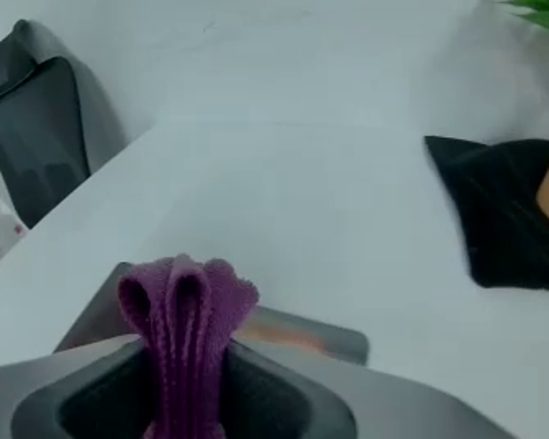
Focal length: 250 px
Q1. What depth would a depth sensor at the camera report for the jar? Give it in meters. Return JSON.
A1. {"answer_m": null}

